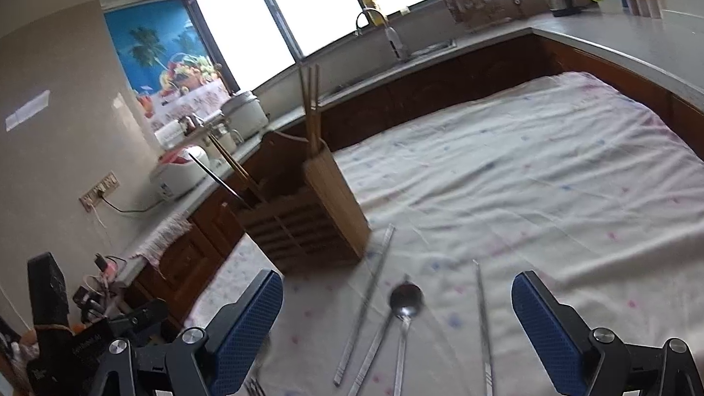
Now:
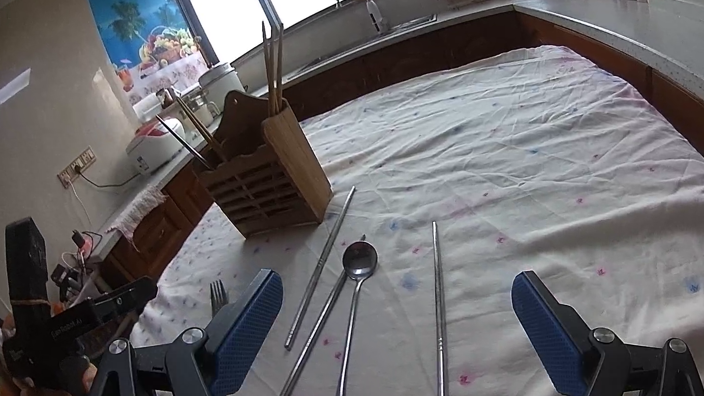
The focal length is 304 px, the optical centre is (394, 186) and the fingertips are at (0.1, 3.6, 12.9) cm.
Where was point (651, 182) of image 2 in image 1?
[676, 214]
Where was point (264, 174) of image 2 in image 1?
[305, 215]
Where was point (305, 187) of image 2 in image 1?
[346, 228]
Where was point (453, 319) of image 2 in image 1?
[498, 355]
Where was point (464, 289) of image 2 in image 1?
[507, 327]
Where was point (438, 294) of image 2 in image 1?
[483, 331]
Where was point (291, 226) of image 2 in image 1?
[330, 264]
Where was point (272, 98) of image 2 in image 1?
[311, 140]
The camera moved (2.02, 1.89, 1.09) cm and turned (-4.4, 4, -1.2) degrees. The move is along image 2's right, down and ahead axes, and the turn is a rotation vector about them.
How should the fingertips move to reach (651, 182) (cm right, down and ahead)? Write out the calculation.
In image 1: (676, 214)
Lens distortion: too large to triangulate
Estimated depth ≈ 19.4 cm
Right of the camera ≈ 22.5 cm
Down from the camera ≈ -0.4 cm
From the fingertips = (right, down, depth) − fingertips = (22.5, -0.4, 19.4) − (0.1, 3.6, 12.9) = (22.4, -4.0, 6.5) cm
Between the fingers? no
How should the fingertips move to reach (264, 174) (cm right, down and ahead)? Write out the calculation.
In image 1: (305, 215)
Lens distortion: too large to triangulate
Estimated depth ≈ 31.4 cm
Right of the camera ≈ -14.3 cm
Down from the camera ≈ -1.4 cm
From the fingertips = (right, down, depth) − fingertips = (-14.3, -1.4, 31.4) − (0.1, 3.6, 12.9) = (-14.4, -5.0, 18.5) cm
Between the fingers? no
